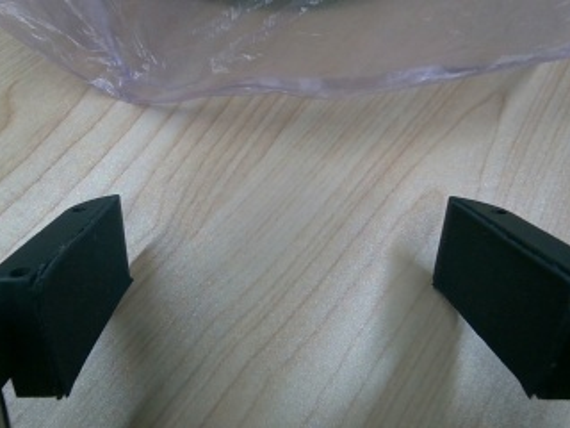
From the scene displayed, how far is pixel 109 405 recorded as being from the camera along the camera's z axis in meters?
0.085

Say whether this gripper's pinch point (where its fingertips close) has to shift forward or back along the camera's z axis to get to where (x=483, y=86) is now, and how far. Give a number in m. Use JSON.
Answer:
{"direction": "forward", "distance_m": 0.023}

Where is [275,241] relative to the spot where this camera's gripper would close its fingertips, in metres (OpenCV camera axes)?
(-0.002, 0.000, -0.008)

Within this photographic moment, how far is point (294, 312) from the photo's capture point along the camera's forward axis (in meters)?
0.098

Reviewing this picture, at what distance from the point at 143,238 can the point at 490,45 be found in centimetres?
13.8

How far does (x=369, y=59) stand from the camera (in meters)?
0.139

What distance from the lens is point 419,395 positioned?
0.092 m

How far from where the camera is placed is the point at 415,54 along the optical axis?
14.1 centimetres

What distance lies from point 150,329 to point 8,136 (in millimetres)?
78

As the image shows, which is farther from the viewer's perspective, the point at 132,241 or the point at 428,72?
the point at 428,72

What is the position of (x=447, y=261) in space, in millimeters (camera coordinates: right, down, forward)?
(36, 11, 90)

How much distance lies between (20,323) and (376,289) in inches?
3.12

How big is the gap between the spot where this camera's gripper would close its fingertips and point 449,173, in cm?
5.3

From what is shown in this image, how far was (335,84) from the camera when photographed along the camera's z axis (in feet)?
0.434

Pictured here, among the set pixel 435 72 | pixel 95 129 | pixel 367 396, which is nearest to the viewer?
pixel 367 396

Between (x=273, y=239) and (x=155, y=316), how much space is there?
0.036m

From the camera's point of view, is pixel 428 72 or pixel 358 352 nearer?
pixel 358 352

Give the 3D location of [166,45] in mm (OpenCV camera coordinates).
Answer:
(-42, -60, 135)

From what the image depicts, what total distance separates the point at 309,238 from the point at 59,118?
0.088m

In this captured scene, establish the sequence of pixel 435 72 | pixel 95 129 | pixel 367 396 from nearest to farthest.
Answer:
1. pixel 367 396
2. pixel 95 129
3. pixel 435 72

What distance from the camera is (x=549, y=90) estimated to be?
13.8 cm

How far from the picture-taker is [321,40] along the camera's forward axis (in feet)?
0.464

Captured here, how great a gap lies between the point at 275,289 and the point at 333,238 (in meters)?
0.022

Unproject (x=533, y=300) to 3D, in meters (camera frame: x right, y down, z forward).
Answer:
(0.042, 0.015, 0.069)

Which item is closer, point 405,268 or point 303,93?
point 405,268

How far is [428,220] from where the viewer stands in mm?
112

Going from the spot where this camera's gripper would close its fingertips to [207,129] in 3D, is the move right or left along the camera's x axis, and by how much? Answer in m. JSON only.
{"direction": "left", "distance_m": 0.024}
